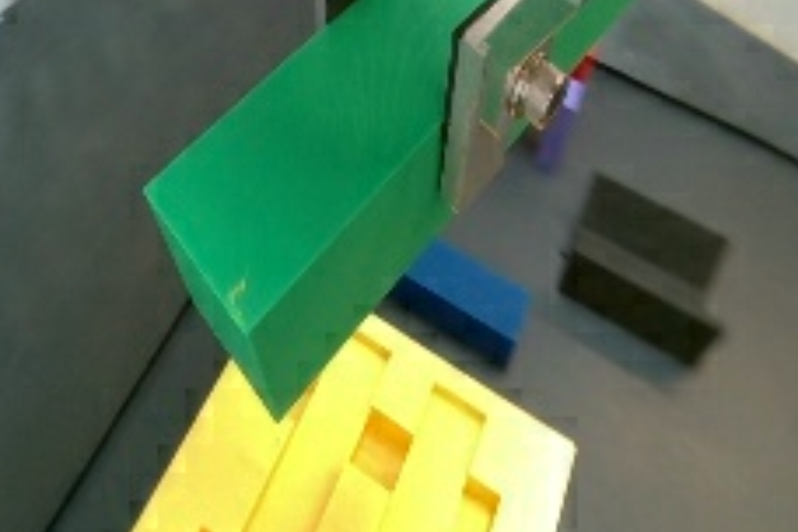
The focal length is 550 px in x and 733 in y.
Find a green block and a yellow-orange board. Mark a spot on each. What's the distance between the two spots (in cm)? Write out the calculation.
Green block: pixel (306, 204), depth ≈ 12.8 cm
Yellow-orange board: pixel (404, 512), depth ≈ 35.1 cm
Difference across the image ≈ 14.7 cm
Depth difference = 35.1 - 12.8 = 22.3 cm
Distance = sqrt(difference across the image^2 + depth difference^2) = sqrt(14.7^2 + 22.3^2) = 26.7 cm
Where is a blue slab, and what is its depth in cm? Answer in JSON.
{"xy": [481, 309], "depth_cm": 42.8}
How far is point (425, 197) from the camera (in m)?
0.150
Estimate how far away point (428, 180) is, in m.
0.147
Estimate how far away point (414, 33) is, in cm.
15.2
